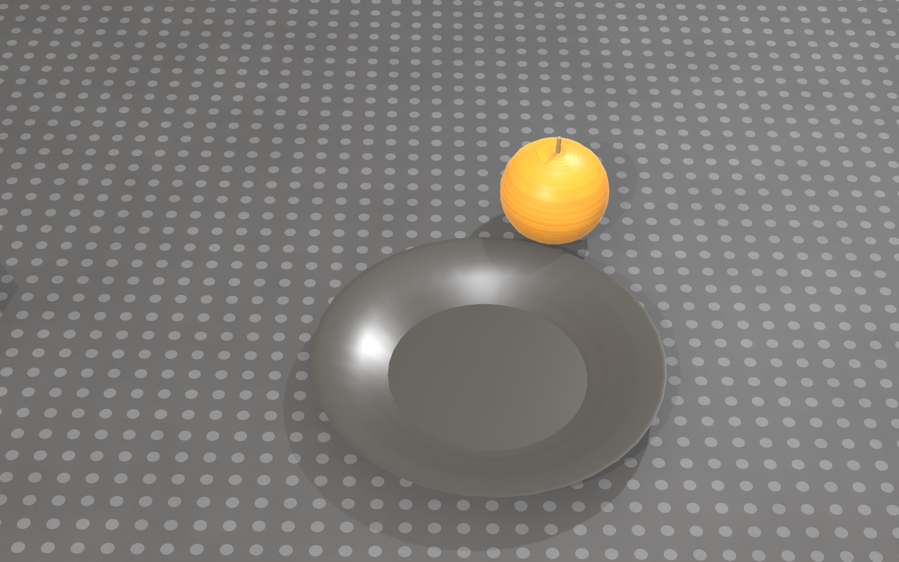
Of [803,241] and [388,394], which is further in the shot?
[803,241]

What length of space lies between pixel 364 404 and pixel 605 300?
150mm

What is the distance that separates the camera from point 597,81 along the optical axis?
1021mm

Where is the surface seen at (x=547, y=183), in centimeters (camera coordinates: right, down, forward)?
(5.5, -5.4, 86.5)

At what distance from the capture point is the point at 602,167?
34.86 inches

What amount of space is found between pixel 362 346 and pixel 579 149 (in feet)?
0.560

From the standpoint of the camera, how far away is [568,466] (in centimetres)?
76.7

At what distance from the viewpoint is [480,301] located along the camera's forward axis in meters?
0.863

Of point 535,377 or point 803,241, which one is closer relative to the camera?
point 535,377

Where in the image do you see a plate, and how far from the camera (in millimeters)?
(488, 367), 828 millimeters

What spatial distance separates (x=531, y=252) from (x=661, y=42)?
0.251 m

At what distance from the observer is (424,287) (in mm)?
862

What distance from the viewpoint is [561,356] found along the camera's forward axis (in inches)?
32.88

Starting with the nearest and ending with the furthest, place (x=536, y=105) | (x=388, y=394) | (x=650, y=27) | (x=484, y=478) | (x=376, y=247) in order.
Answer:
(x=484, y=478) < (x=388, y=394) < (x=376, y=247) < (x=536, y=105) < (x=650, y=27)

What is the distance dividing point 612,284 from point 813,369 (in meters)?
0.118

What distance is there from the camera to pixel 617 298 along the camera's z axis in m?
0.851

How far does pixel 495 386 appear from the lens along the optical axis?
819 mm

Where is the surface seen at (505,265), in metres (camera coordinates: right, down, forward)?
(0.031, -0.009, 0.873)
